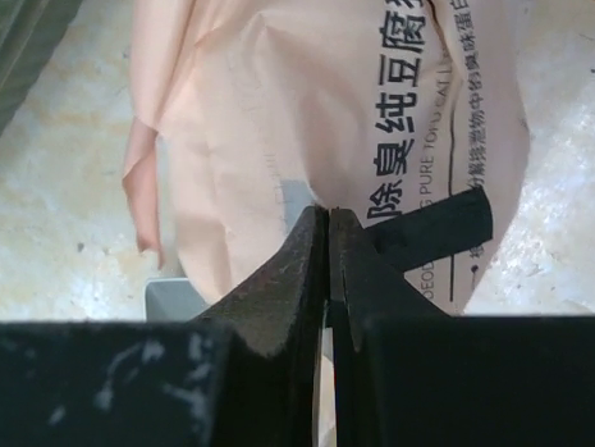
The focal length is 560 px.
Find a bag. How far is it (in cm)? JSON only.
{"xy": [325, 92], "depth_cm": 14.4}
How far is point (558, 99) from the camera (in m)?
0.281
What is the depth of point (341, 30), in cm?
14.1
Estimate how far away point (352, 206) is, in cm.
14.9
